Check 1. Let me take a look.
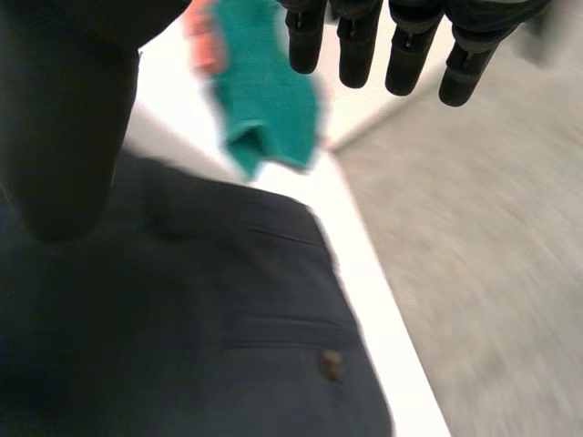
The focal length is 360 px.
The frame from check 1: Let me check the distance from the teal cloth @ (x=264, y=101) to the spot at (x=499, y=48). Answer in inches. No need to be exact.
Looks like 23 inches.
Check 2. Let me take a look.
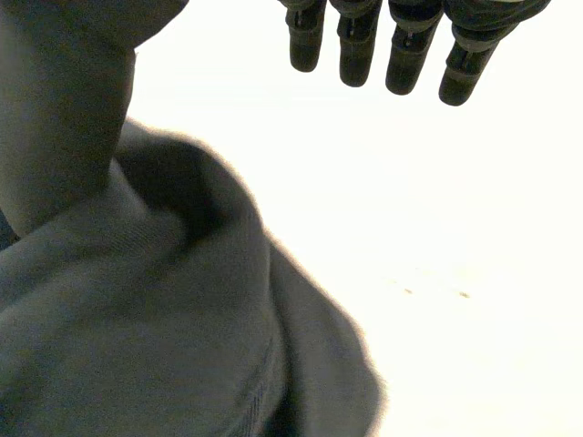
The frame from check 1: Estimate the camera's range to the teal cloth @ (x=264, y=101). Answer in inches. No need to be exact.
Depth: 20 inches.
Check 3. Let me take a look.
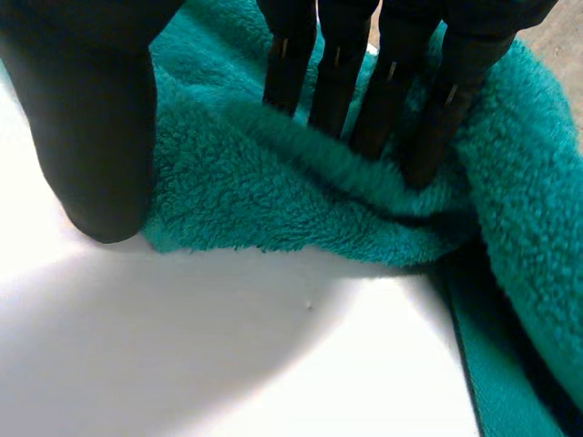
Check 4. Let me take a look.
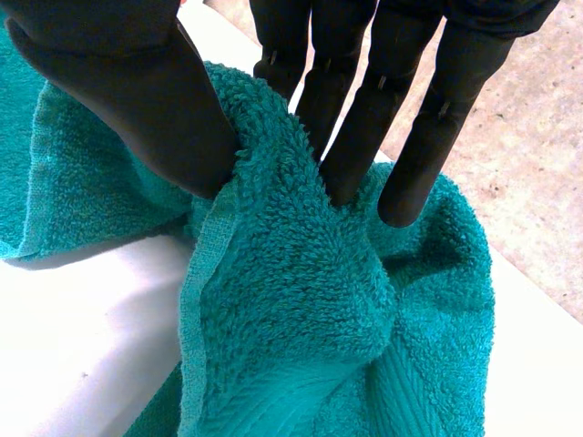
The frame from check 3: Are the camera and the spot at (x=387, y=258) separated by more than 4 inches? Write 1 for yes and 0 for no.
1
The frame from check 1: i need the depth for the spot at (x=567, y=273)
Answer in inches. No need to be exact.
21 inches, roughly.
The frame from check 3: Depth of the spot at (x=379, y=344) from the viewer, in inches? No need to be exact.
Maybe 5 inches.
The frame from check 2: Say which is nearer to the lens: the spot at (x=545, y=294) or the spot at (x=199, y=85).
The spot at (x=545, y=294) is in front.
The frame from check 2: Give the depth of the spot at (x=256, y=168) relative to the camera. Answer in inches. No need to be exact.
I'd estimate 24 inches.
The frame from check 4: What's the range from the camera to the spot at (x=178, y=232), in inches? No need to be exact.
Roughly 9 inches from the viewpoint.
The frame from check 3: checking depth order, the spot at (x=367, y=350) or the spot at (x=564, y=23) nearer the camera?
The spot at (x=367, y=350) sits closer.
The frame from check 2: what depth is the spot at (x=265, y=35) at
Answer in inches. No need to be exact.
26 inches, roughly.
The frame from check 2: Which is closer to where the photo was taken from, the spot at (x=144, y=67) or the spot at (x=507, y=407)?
The spot at (x=507, y=407) sits closer.
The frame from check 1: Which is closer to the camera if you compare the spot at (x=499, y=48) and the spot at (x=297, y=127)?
The spot at (x=297, y=127) is the nearer one.
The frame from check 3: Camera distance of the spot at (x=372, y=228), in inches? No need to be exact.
The camera is 5 inches from the spot at (x=372, y=228).
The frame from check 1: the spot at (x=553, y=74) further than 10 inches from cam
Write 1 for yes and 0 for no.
1
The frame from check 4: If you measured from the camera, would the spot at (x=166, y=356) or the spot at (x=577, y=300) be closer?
The spot at (x=166, y=356) is nearer the lens.
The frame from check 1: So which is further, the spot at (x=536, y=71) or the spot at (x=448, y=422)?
My answer is the spot at (x=536, y=71).
